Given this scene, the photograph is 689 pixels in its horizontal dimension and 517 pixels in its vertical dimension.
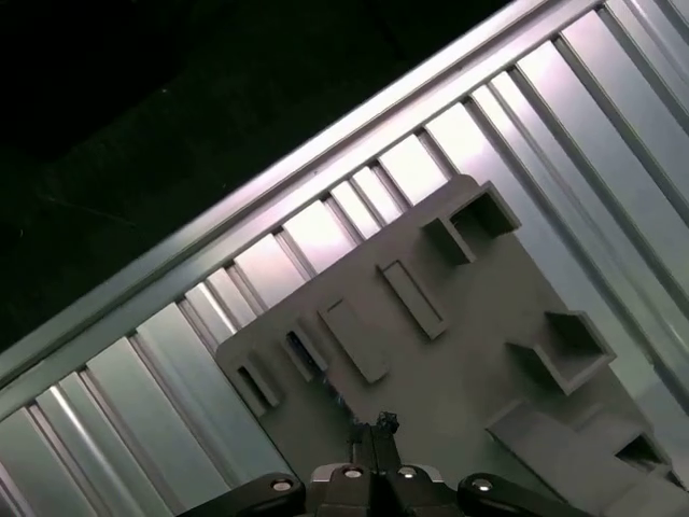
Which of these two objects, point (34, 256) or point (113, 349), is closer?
point (113, 349)

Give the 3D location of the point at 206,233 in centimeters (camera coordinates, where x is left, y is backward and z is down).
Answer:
(9.3, -28.4, -2.0)

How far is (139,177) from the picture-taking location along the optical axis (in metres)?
1.120

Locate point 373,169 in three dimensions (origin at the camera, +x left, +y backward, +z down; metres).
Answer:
(-0.019, -0.292, -0.064)

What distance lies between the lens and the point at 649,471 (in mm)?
240

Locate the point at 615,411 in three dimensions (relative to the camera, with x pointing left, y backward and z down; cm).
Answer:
(-17.8, -27.7, 9.8)

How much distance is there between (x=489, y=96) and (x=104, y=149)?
3.689ft

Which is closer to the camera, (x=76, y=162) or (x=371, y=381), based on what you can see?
(x=371, y=381)

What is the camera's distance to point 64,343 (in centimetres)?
28.4

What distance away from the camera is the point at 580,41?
0.297m

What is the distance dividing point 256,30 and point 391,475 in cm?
127.1

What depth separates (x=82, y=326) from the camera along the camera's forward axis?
0.927ft

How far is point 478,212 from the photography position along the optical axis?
0.274 meters

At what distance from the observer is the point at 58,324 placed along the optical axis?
27.8cm

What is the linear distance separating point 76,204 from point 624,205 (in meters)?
1.223

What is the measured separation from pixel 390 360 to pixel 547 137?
18.8 cm

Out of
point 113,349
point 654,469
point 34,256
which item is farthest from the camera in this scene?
point 34,256

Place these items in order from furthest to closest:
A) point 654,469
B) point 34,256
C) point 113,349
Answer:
point 34,256 > point 113,349 > point 654,469

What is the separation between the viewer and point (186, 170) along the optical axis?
44.28 inches

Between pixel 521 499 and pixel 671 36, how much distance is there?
13.80 inches

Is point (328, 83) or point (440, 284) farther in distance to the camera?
point (328, 83)

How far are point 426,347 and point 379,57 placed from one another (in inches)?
42.01

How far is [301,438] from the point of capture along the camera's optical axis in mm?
273
